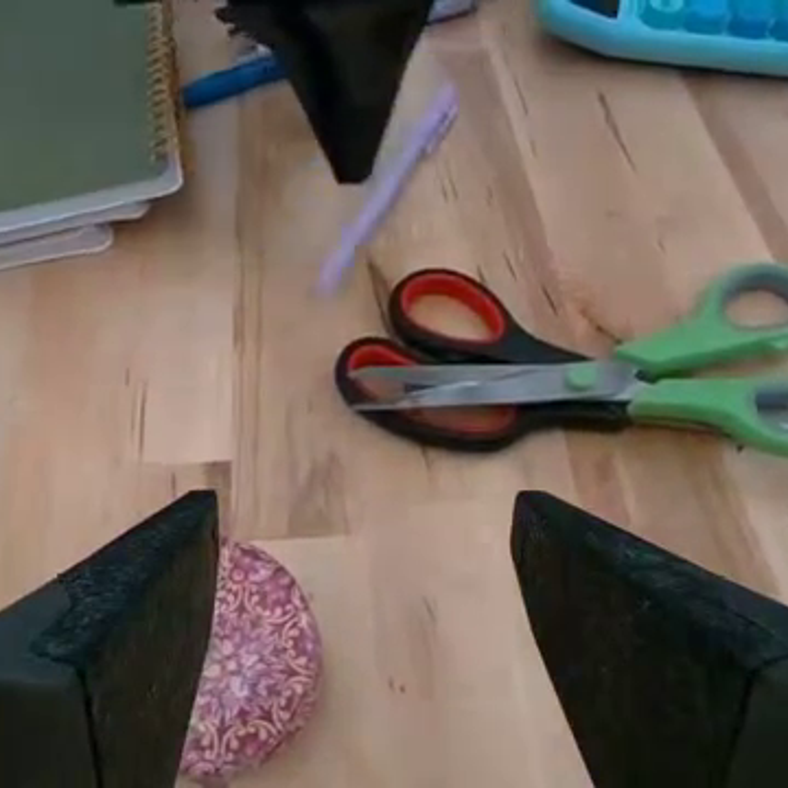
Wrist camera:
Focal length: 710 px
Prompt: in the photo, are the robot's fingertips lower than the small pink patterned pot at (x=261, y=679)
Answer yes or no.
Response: no

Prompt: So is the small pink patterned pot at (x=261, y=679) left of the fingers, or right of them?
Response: left

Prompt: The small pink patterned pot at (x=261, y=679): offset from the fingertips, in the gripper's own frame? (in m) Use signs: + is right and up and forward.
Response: [-0.022, -0.071, 0.047]

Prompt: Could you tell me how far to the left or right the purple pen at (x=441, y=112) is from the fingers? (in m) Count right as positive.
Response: 0.055

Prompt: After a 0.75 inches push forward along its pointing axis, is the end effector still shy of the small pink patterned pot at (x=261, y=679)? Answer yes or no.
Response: yes

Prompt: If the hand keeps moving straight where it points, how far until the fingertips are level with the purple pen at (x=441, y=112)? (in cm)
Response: 28.2

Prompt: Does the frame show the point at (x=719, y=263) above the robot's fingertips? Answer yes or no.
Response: yes

